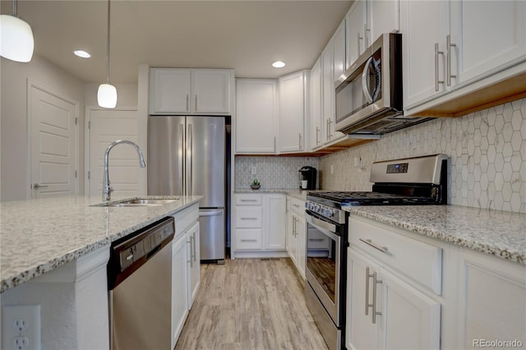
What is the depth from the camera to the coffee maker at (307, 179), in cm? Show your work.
Edge pixels: (307, 165), (307, 189)
Actual size across the line of sight ≈ 33.6 cm
Apparent size = 189 − 165 = 24 px
Focal length ≈ 270 px
Distance from the camera = focal length × actual size ÷ apparent size = 270 × 33.6 ÷ 24 = 378.0 cm
